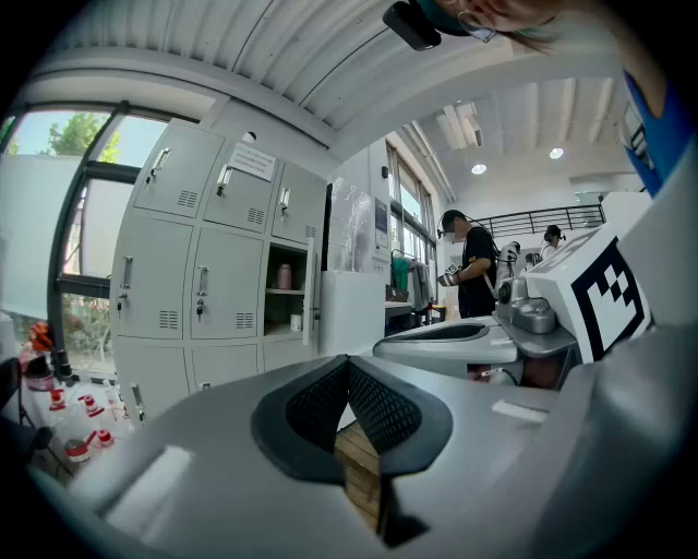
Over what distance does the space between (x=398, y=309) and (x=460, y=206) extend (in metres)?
5.988

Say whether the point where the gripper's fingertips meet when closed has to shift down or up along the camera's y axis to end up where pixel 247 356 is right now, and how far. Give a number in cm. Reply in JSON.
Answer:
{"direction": "down", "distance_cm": 28.2}

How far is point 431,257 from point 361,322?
467.0 cm

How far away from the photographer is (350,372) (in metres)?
0.096

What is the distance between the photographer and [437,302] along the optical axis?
4.549 metres

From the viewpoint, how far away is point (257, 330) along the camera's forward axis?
2.097ft

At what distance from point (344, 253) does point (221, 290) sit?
28.59 inches

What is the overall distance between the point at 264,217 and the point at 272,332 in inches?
21.52

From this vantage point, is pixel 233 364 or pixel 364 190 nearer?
pixel 233 364

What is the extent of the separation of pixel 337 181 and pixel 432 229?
516.1 cm

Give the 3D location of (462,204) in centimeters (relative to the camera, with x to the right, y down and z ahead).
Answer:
(423.1, -271.0, 514.8)

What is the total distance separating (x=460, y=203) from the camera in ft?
17.204

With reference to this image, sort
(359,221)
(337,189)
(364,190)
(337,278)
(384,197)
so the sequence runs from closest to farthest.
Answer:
(337,278) < (337,189) < (359,221) < (364,190) < (384,197)

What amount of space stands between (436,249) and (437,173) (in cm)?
266.2

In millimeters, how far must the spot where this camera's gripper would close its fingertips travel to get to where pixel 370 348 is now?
1073

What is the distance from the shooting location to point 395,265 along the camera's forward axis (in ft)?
7.700

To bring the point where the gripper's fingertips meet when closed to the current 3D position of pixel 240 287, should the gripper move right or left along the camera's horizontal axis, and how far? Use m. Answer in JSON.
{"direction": "left", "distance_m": 0.452}

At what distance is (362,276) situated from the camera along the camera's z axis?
3.453ft

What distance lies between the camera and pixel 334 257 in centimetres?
100.4

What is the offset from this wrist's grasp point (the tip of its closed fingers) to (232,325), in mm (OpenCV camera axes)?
(-474, 142, 456)

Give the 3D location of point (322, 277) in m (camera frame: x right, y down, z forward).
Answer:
(-0.156, 0.003, 0.936)

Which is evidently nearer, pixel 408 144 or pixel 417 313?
pixel 417 313

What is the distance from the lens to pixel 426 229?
4.836 meters

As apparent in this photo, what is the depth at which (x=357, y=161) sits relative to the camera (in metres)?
1.973

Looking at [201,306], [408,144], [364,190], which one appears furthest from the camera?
[408,144]

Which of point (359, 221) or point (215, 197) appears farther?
point (359, 221)

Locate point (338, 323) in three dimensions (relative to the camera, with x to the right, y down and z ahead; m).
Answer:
(-0.060, 0.258, 0.892)
